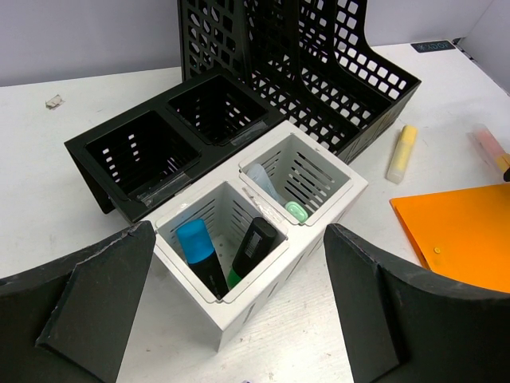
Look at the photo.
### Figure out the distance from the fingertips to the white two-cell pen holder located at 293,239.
roughly 114 mm

